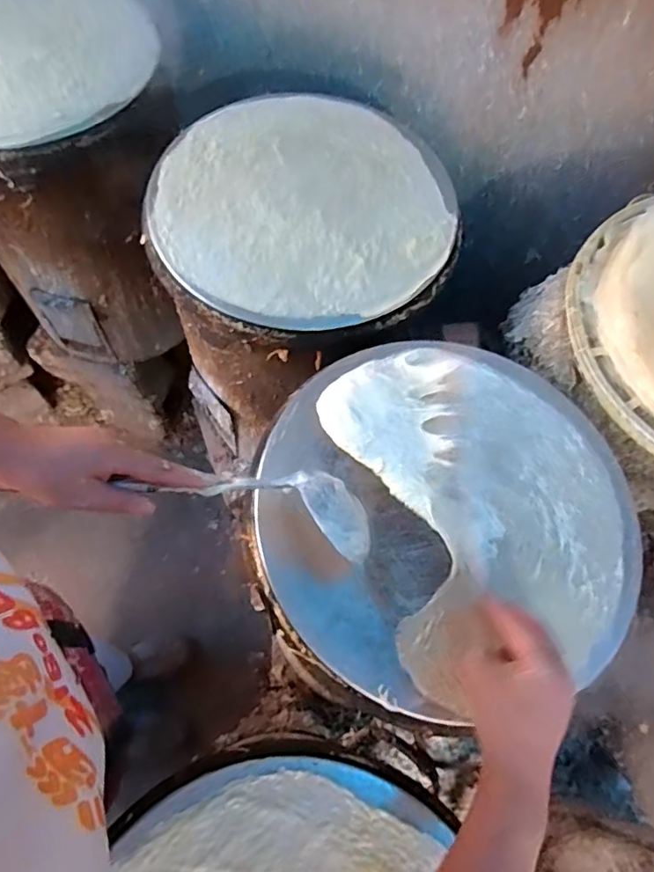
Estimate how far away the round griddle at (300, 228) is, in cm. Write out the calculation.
Opposite edges: (143, 214), (458, 214)
Physical size ≈ 39.0 cm
Size in the image = 458 - 143 = 315 px
Focal length ≈ 560 px
Depth = focal length * physical size / size in the image = 560 * 39.0 / 315 = 69.3 cm
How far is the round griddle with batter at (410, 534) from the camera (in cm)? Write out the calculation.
Opposite edges: (251, 534), (641, 534)
Physical size ≈ 37.7 cm
Size in the image = 641 - 251 = 390 px
Depth = focal length * physical size / size in the image = 560 * 37.7 / 390 = 54.1 cm
